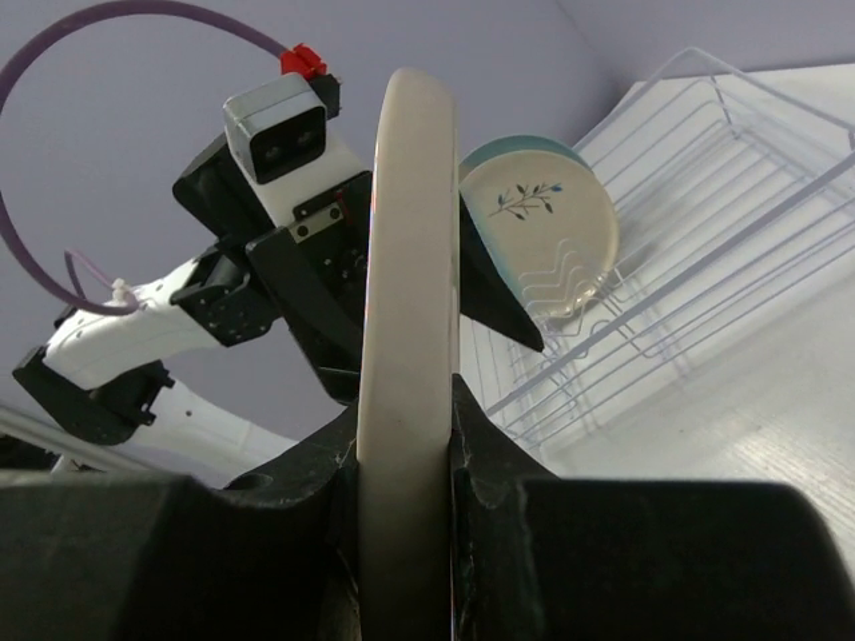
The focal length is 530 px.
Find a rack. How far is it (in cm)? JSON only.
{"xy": [726, 174], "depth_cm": 59.3}
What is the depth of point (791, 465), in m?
0.383
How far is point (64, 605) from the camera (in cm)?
2.8
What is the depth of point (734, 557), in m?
0.030
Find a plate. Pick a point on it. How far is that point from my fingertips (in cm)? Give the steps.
Where the fingertips would meet: pixel (419, 382), depth: about 14.9 cm
Plate: pixel (541, 210), depth: about 62.2 cm
Forward = object depth - fingertip depth = 62.2 - 14.9 = 47.3 cm
Right of the fingertips: about 12.8 cm
Down from the fingertips: about -14.6 cm
Straight-line distance = sqrt(forward^2 + right^2 + down^2) = sqrt(47.3^2 + 12.8^2 + (-14.6)^2) = 51.1 cm
